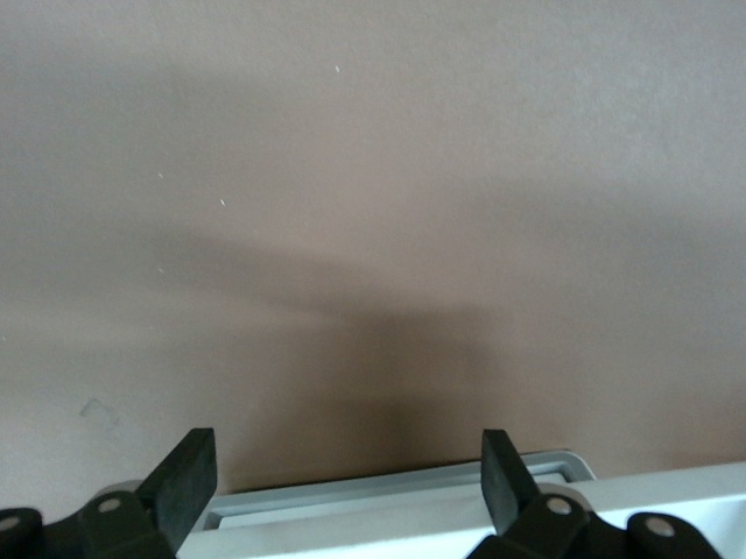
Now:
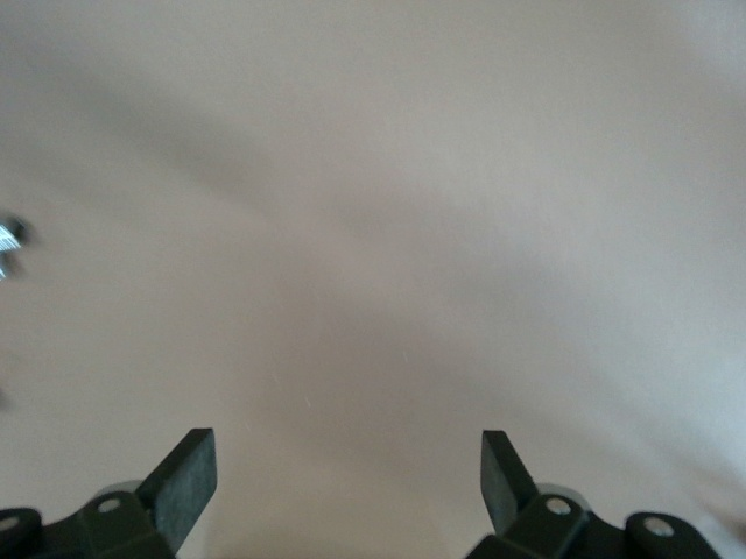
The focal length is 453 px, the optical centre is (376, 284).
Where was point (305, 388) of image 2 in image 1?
[205, 173]
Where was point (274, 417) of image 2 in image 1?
[185, 239]
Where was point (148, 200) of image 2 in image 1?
out of view
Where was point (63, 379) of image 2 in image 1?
out of view
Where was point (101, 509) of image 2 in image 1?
on the gripper
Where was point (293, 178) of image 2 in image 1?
out of view
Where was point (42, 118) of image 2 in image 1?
out of view
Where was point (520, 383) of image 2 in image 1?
[567, 58]
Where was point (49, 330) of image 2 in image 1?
out of view
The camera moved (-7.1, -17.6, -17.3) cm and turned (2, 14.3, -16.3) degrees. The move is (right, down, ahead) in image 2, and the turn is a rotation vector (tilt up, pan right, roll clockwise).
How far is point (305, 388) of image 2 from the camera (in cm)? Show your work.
Same point in image 1: (205, 173)
Lens distortion: small
Corrected for the turn = (205, 173) rotated by (-2, -14.3, 16.3) degrees = (107, 111)
Shift in y = 111 - 388 = -277 px
Pixels from centre = 111 - 284 = -173 px
Depth = (focal length × move down - pixels from centre × move ahead) / shift = (453 × (-17.6) - (-173) × (-17.3)) / (-277) = (-7972.8 - 2992.9) / (-277) = -10965.7 / (-277) = 39.6 cm
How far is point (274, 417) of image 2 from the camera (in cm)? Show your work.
Same point in image 1: (185, 239)
Lens distortion: small
Corrected for the turn = (185, 239) rotated by (-2, -14.3, 16.3) degrees = (58, 173)
Shift in y = 173 - 417 = -244 px
Pixels from centre = 173 - 284 = -111 px
Depth = (focal length × move down - pixels from centre × move ahead) / shift = (453 × (-17.6) - (-111) × (-17.3)) / (-244) = (-7972.8 - 1920.3) / (-244) = -9893.1 / (-244) = 40.5 cm
